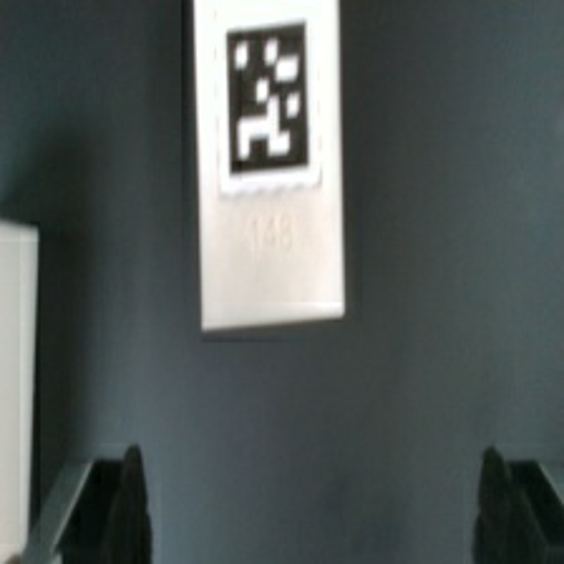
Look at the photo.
Query: The spot at pixel (353, 336) or the leg at (270, 164): which one is nearer the camera?
Result: The leg at (270, 164).
Query: Depth of the spot at pixel (114, 127) from the viewer? Say it as you would aloud.
Result: One hundred thirty-four millimetres.
Query: Distance of the spot at pixel (114, 127) relative to the leg at (270, 164)? Say it as you would aloud.
Result: Sixty-six millimetres.
Query: How far is the spot at pixel (283, 333) from me, looking through this camera? Say it as you would aloud.
Result: One hundred thirty-three millimetres.
